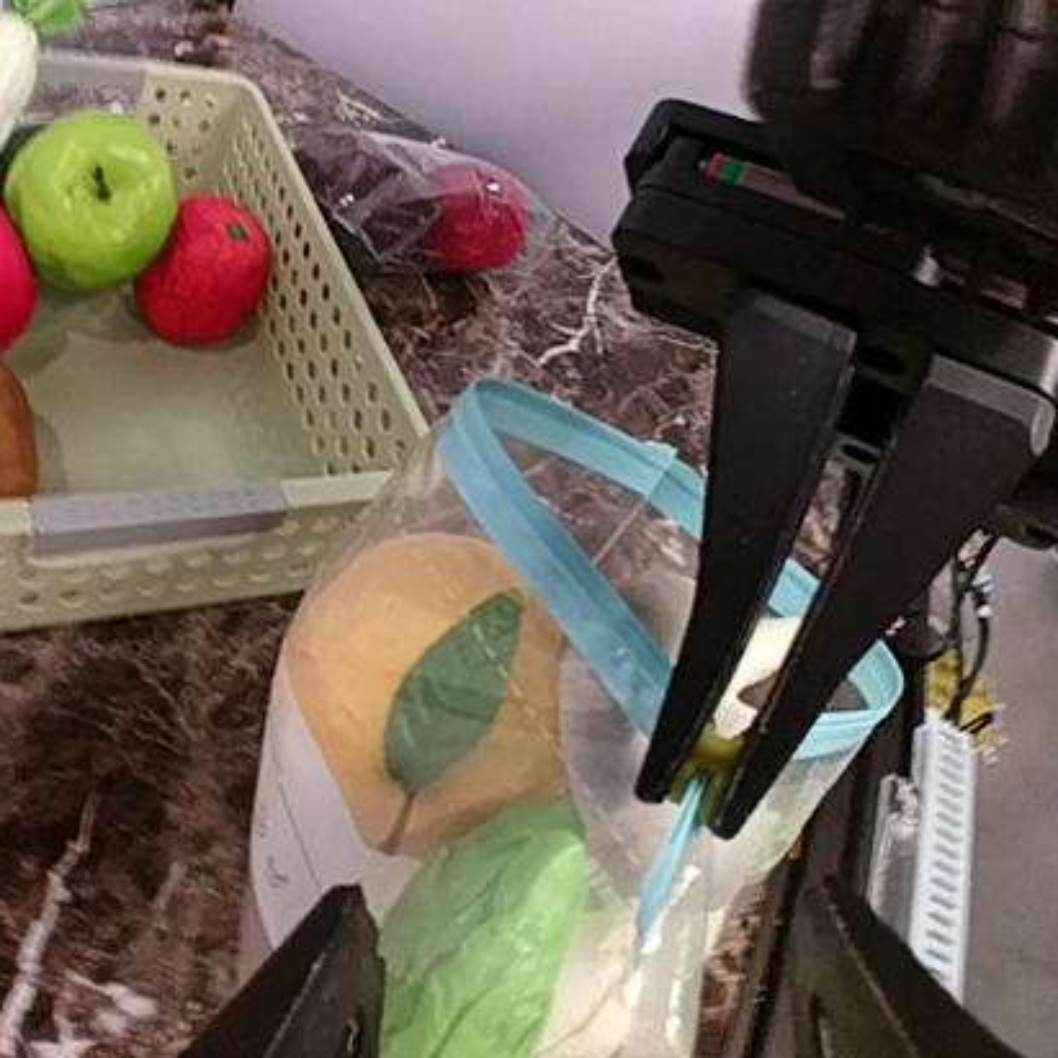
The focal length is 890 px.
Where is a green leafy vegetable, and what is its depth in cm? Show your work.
Location: (449, 698)
Endpoints: (423, 655), (490, 722)
Size in pixels = √((490 − 423)² + (722 − 655)²) = 95 px
True size ≈ 1.8 cm
Distance from the camera = focal length × true size / size in pixels = 890 × 1.8 / 95 = 16.9 cm
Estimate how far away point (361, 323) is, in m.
0.34
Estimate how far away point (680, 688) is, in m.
0.13
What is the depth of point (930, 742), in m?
0.47
